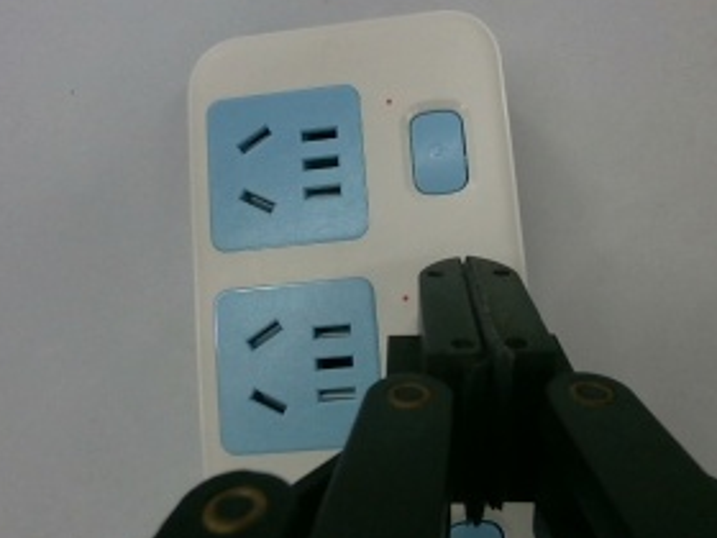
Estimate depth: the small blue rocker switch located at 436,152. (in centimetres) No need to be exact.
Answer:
12 cm
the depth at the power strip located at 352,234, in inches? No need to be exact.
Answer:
5 in
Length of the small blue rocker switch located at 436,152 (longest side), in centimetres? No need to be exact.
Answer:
2 cm
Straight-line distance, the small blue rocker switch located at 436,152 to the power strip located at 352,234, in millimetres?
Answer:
25 mm
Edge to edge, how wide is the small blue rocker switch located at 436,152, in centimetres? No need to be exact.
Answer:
1 cm
